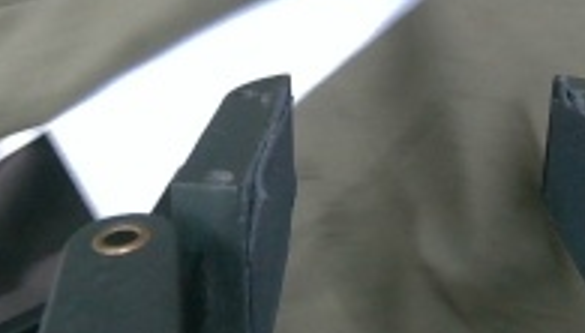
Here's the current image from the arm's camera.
Input: Would the spot at (199, 34) be farther from the viewpoint than the spot at (325, 328)? (yes/no)
Output: Yes.
Input: Would the spot at (340, 262) be farther from the viewpoint than the spot at (580, 196)? (yes/no)
Output: Yes.
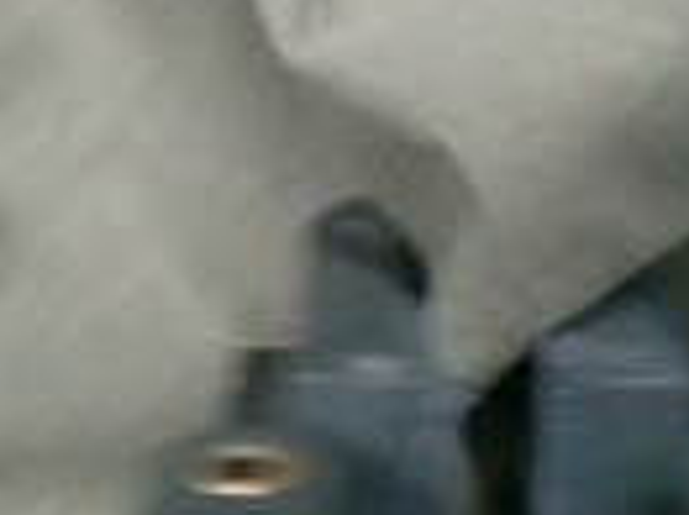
Input: Would the spot at (512, 107) be farther from the viewpoint than the spot at (302, 7)? (yes/no)
Output: No.
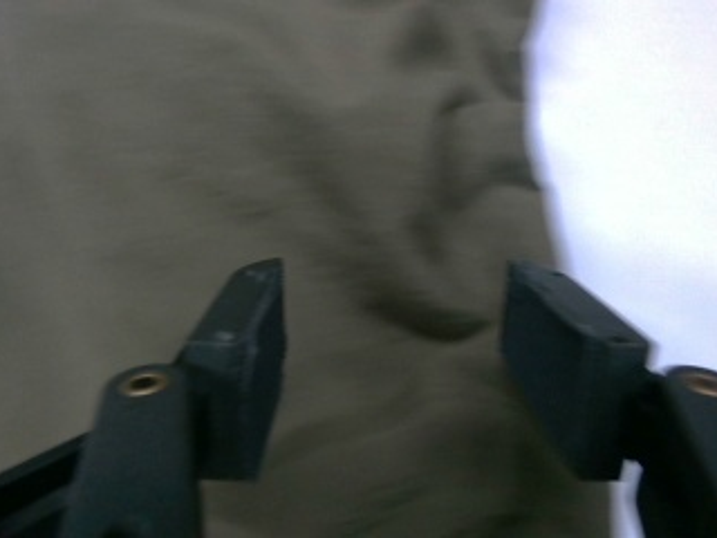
Input: Would the spot at (370, 402) be farther from the viewpoint than the wrinkled cloth located at (216, 169)? (yes/no)
Output: No.
